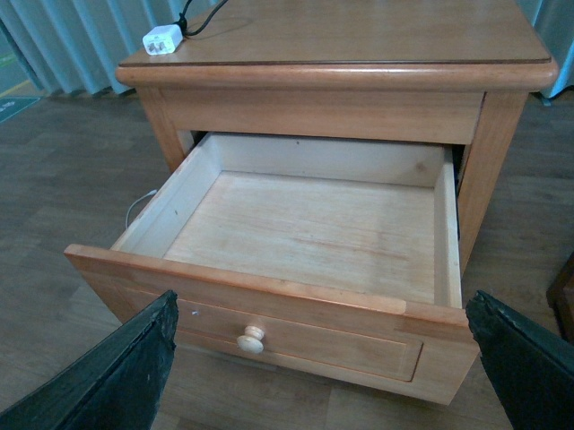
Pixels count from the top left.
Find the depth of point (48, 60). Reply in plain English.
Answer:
Maybe 1598 mm.
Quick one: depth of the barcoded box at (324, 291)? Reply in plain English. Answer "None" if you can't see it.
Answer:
None
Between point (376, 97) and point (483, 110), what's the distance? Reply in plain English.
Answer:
About 108 mm.
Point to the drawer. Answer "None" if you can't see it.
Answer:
(269, 290)
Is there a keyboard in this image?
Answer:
no
